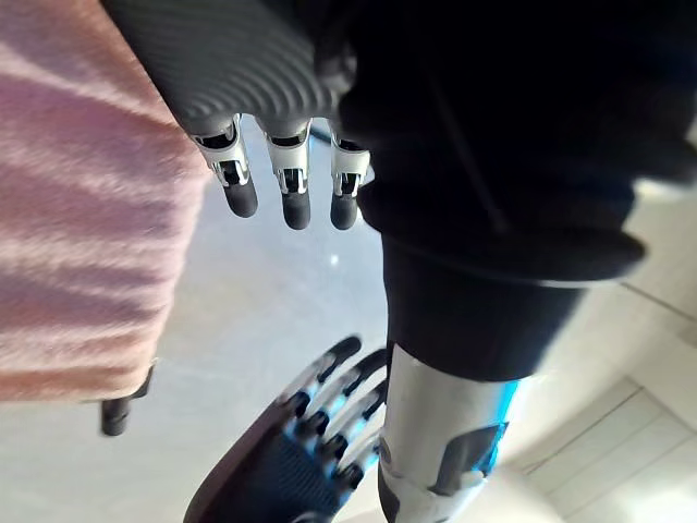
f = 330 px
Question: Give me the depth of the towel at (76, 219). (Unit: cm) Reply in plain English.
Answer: It's about 12.8 centimetres away.

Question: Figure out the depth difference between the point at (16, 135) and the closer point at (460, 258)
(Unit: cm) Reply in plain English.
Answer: The point at (16, 135) sits 4.1 centimetres further back.

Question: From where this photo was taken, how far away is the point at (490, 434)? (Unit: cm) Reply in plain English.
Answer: About 10.1 centimetres from the camera.

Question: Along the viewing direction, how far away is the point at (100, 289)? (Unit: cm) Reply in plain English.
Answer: Roughly 14.7 centimetres from the viewpoint.

